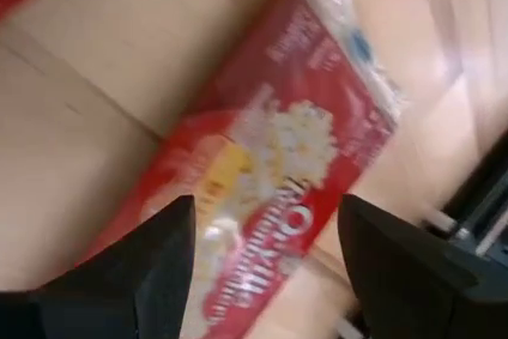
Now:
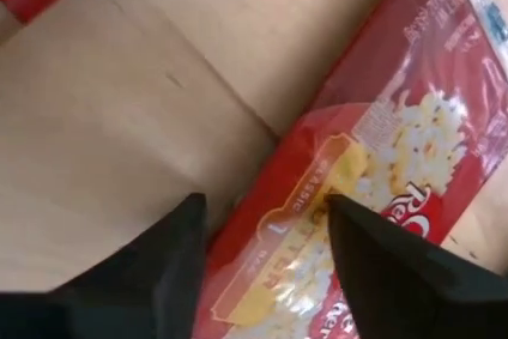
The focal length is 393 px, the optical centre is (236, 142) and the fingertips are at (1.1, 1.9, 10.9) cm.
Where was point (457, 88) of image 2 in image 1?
[322, 99]
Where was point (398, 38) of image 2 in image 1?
[264, 59]
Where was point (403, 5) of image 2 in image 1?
[267, 32]
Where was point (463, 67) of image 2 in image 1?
[326, 82]
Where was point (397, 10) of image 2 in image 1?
[262, 36]
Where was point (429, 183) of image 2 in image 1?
[306, 179]
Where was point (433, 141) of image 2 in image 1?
[305, 143]
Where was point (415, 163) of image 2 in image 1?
[291, 161]
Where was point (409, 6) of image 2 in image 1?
[273, 33]
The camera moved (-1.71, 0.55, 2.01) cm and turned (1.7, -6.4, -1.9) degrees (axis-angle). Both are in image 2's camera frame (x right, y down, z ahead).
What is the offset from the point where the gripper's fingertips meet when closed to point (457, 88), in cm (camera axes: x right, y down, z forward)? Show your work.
In image 1: (322, 99)
Lens distortion: small
Without the rotation = (322, 99) rotated by (-1.7, 6.4, 1.9) degrees = (370, 113)
Disparity in x = 370 - 457 = -87 px
Pixels from centre = 370 - 236 = 134 px
Depth = (focal length * move right - pixels from centre * move ahead) / disparity = (393 * (-1.71) - 134 * 2.01) / (-87) = (-672.03 - 269.34) / (-87) = -941.37 / (-87) = 10.8 cm
Right of the camera = (x - centre x) * depth / focal length = (457 - 236) * 10.8 / 393 = 6.1 cm
Down from the camera = (y - centre y) * depth / focal length = (88 - 142) * 10.8 / 393 = -1.5 cm
From the fingertips = (right, down, depth) - fingertips = (6.1, -1.5, 10.8) - (1.1, 1.9, 10.9) = (5.0, -3.4, -0.1) cm
Between the fingers? no
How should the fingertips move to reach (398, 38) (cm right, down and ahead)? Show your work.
In image 1: (264, 59)
Lens distortion: small
Without the rotation = (264, 59) rotated by (-1.7, 6.4, 1.9) degrees = (311, 72)
Disparity in x = 311 - 398 = -87 px
Pixels from centre = 311 - 236 = 75 px
Depth = (focal length * move right - pixels from centre * move ahead) / disparity = (393 * (-1.71) - 75 * 2.01) / (-87) = (-672.03 - 150.75) / (-87) = -822.78 / (-87) = 9.5 cm
Right of the camera = (x - centre x) * depth / focal length = (398 - 236) * 9.5 / 393 = 3.9 cm
Down from the camera = (y - centre y) * depth / focal length = (38 - 142) * 9.5 / 393 = -2.5 cm
From the fingertips = (right, down, depth) - fingertips = (3.9, -2.5, 9.5) - (1.1, 1.9, 10.9) = (2.8, -4.4, -1.4) cm
Between the fingers? no
